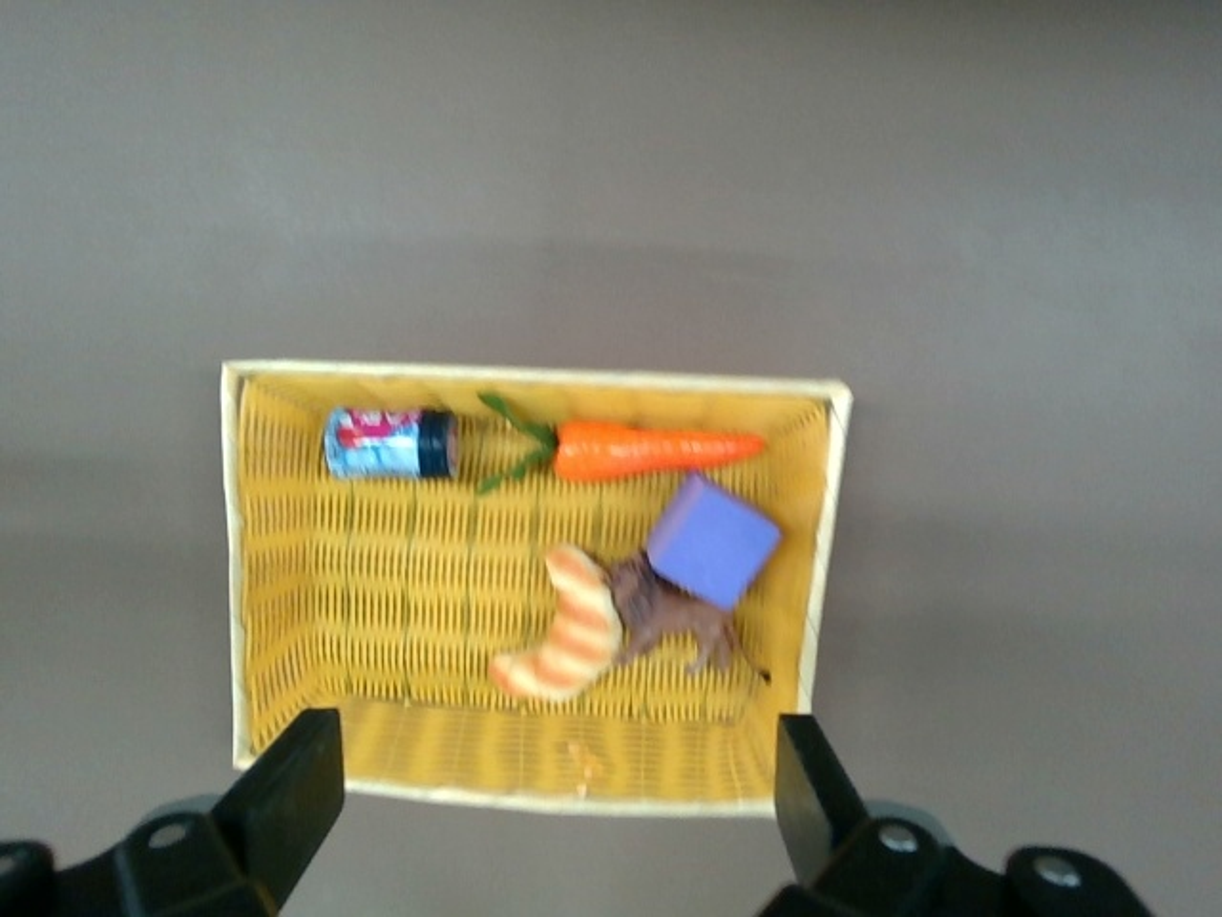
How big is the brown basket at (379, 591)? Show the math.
Real size ≈ 38.2 cm
Edges: (232, 578), (819, 600)
Size in pixels = √((819 − 232)² + (600 − 578)²) = 587 px
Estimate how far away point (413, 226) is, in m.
0.50
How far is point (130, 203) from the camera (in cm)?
50.6
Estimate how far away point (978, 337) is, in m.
0.51
